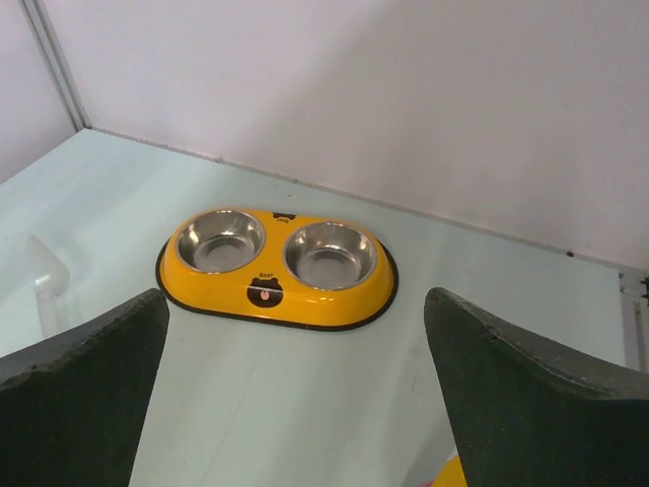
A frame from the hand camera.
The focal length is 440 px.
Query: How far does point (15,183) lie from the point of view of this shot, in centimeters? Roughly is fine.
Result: 83 cm.
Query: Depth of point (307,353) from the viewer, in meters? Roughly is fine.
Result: 0.59 m.
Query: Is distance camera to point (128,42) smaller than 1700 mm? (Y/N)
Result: Y.
